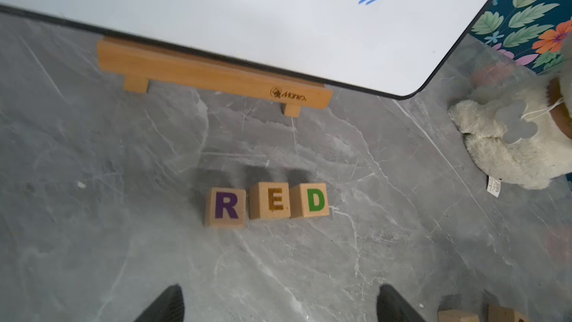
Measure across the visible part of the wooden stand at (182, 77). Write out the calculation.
True size ≈ 18.6 cm
Edges: (98, 59), (325, 108)
Size in pixels = √((325 − 98)² + (108 − 59)²) = 232 px
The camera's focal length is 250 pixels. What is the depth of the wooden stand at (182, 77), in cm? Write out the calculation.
Depth = focal length × true size / size in pixels = 250 × 18.6 / 232 = 20.0 cm
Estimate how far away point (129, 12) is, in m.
0.178
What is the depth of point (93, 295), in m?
0.181
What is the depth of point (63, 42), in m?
0.218
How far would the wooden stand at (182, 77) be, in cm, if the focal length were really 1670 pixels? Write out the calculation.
Depth = focal length × true size / size in pixels = 1670 × 18.6 / 232 = 133.9 cm
